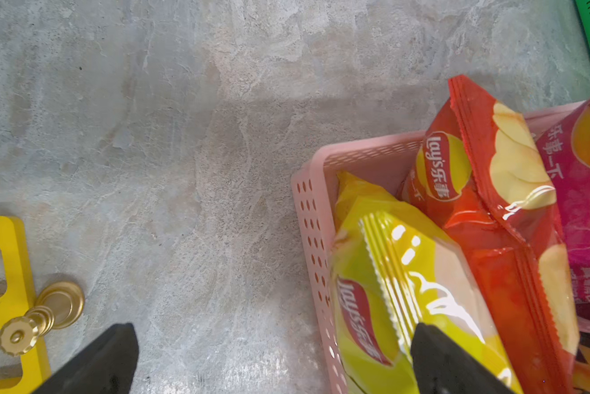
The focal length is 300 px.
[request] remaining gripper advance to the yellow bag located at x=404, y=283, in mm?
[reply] About 31 mm.
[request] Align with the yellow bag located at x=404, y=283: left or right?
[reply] Right.
